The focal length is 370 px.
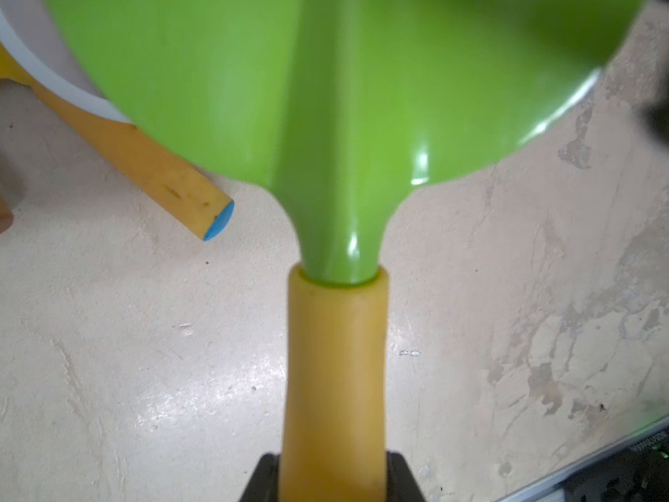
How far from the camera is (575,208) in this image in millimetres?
286

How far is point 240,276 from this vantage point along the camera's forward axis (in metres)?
0.217

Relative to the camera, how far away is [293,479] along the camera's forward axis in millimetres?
67

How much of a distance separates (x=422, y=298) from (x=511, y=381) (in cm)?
10.7

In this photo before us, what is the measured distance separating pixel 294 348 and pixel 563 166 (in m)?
0.287

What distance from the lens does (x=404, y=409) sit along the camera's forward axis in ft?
0.862

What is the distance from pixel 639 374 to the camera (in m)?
0.331

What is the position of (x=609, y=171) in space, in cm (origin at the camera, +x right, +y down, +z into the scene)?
(21.5, -5.8, 29.1)

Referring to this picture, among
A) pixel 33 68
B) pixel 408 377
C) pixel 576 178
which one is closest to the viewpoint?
pixel 33 68

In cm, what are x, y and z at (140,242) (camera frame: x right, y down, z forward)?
(-10.4, -0.4, 19.9)

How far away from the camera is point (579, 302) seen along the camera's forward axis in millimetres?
299

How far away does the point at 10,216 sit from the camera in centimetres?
16.3

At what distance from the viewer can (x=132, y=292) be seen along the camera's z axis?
0.660 ft

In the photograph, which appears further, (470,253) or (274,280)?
(470,253)

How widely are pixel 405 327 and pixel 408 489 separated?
189 millimetres

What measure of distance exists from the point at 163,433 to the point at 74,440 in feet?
0.148

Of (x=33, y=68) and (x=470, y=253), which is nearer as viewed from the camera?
(x=33, y=68)
